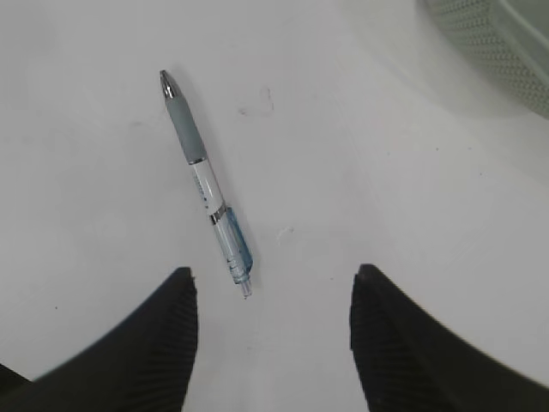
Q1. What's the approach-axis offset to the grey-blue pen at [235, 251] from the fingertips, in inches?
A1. 5.1

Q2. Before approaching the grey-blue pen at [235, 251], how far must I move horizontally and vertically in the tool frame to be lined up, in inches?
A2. 0.8 left and 2.9 down

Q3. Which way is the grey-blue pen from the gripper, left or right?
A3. left

